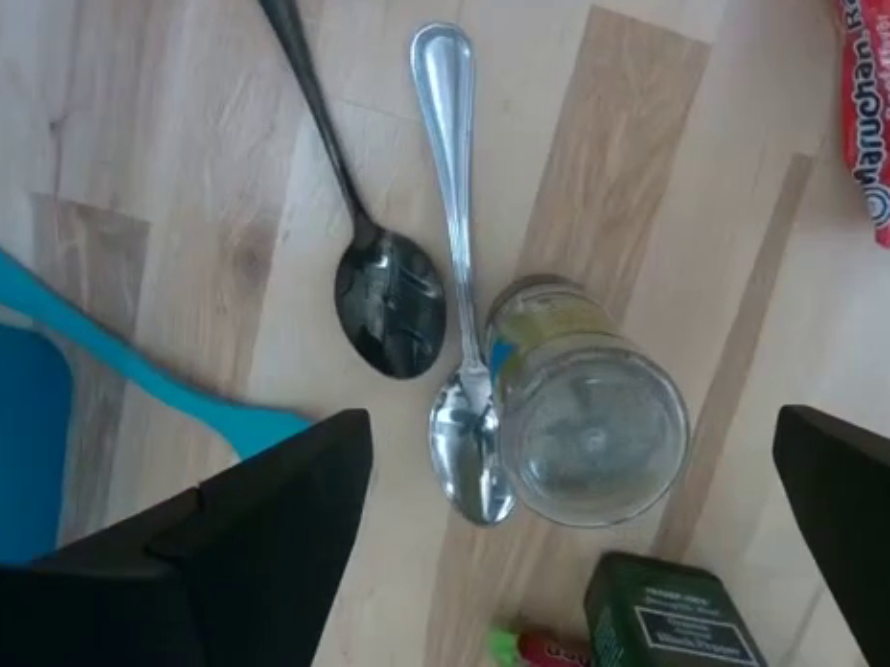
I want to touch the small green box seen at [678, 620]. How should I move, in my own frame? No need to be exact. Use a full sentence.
The move that takes the tool tip to the small green box seen at [678, 620], in its own frame, is 5 centimetres to the right, 13 centimetres down and 9 centimetres forward.
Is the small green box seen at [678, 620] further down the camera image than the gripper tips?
Yep.
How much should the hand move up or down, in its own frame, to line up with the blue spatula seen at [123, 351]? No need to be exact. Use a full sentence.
The up/down offset of the blue spatula seen at [123, 351] from the tool axis, in the gripper frame, is 3 centimetres down.
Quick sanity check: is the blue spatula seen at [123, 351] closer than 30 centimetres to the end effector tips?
Yep
